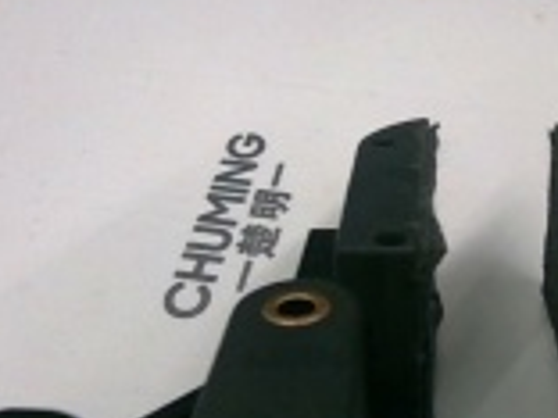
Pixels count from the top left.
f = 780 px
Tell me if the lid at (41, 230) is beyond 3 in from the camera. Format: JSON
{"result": true}
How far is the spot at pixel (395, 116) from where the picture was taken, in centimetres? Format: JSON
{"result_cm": 14.2}
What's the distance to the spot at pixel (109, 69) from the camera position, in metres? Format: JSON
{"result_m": 0.155}
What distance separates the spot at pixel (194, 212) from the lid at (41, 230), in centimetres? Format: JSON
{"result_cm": 2.3}
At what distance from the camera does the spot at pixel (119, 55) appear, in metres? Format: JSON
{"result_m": 0.157}
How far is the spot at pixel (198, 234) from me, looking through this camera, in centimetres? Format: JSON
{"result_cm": 12.5}
